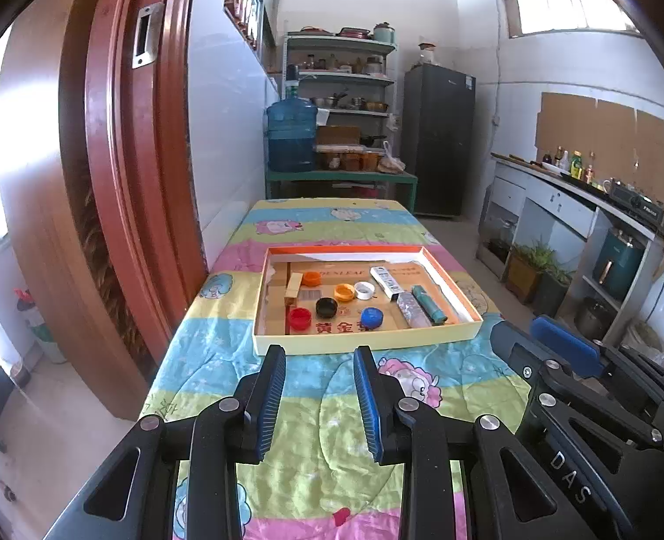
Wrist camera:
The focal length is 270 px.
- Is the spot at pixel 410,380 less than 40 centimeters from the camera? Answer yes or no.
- yes
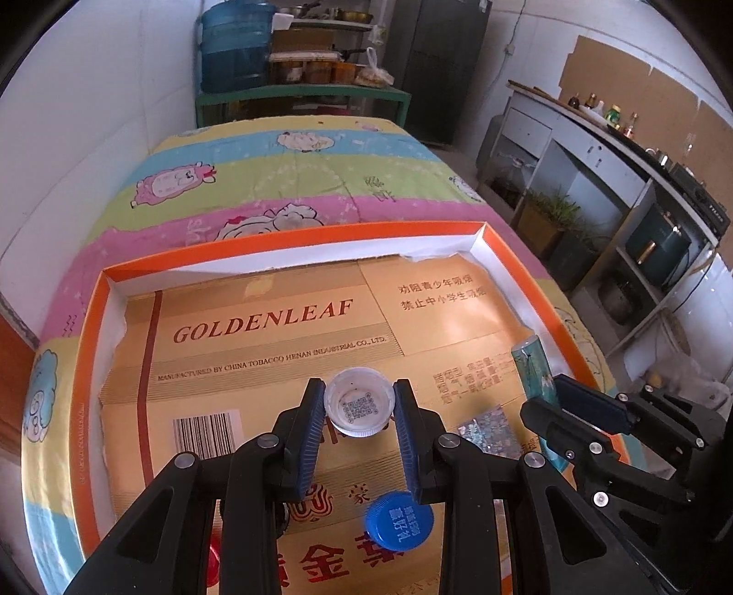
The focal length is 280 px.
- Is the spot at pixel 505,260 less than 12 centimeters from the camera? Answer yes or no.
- no
